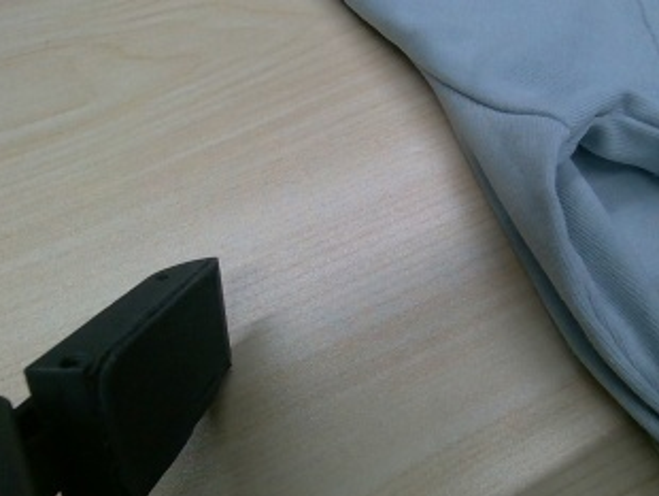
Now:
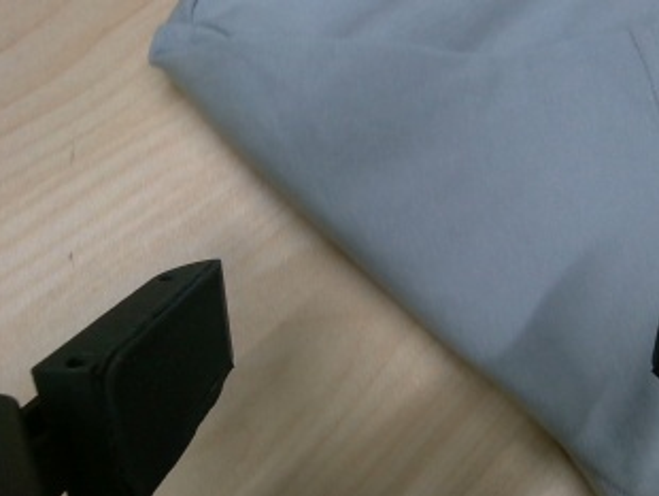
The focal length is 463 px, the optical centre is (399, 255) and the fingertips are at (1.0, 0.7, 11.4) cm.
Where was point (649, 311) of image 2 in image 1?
[564, 8]
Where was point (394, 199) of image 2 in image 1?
out of view
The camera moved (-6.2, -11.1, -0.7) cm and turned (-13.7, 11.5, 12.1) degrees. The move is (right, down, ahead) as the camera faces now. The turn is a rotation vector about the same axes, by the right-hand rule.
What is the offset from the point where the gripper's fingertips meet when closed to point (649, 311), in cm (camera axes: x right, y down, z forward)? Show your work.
Match in image 1: (564, 8)
Lens distortion: small
With the camera's turn undone = (564, 8) rotated by (13.7, -11.5, -12.1) degrees = (411, -168)
Parallax in y = -168 − 311 = -479 px
Pixels from centre = -168 − 255 = -423 px
Depth = (focal length × move down − pixels from centre × move ahead) ÷ parallax = (463 × (-11.1) − (-423) × (-0.7)) ÷ (-479) = (-5139.3 − 296.1) ÷ (-479) = -5435.4 ÷ (-479) = 11.3 cm
Right of the camera = (x − centre x) × depth ÷ focal length = (649 − 399) × 11.3 ÷ 463 = 6.1 cm
Down from the camera = (y − centre y) × depth ÷ focal length = (311 − 255) × 11.3 ÷ 463 = 1.4 cm
From the fingertips = (right, down, depth) − fingertips = (6.1, 1.4, 11.3) − (1.0, 0.7, 11.4) = (5.1, 0.7, -0.1) cm
Is that point where the fingertips would close? no
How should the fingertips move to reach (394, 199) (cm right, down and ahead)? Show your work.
Match in image 1: out of view, so can't triangulate
Depth by eye ≈ 12.9 cm
Right of the camera = (x − centre x) × depth ÷ focal length = (394 − 399) × 12.9 ÷ 463 = -0.1 cm
Down from the camera = (y − centre y) × depth ÷ focal length = (199 − 255) × 12.9 ÷ 463 = -1.6 cm
From the fingertips = (right, down, depth) − fingertips = (-0.1, -1.6, 12.9) − (1.0, 0.7, 11.4) = (-1.1, -2.3, 1.5) cm
Is that point where the fingertips would close? no
